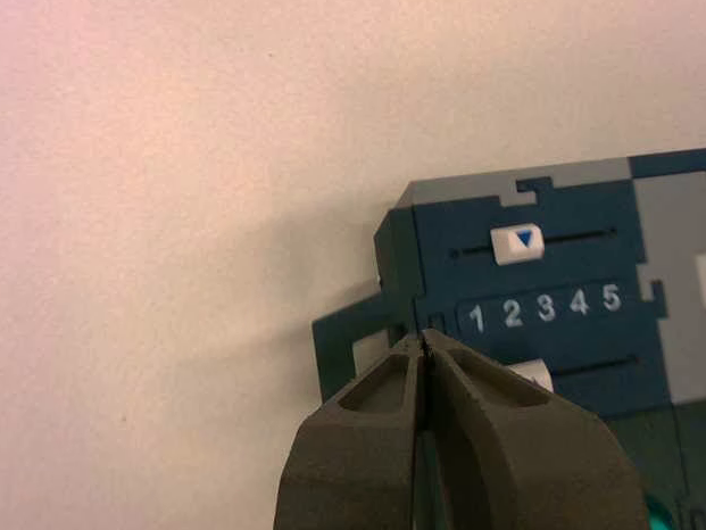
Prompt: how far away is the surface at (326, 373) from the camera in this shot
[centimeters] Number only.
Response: 19.6

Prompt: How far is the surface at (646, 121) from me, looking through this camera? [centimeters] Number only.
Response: 30.2

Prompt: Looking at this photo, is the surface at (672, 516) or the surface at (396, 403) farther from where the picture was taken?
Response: surface at (672, 516)

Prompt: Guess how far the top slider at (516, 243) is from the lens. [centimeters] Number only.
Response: 18.8

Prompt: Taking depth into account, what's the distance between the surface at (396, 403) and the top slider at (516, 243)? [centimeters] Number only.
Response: 11.6

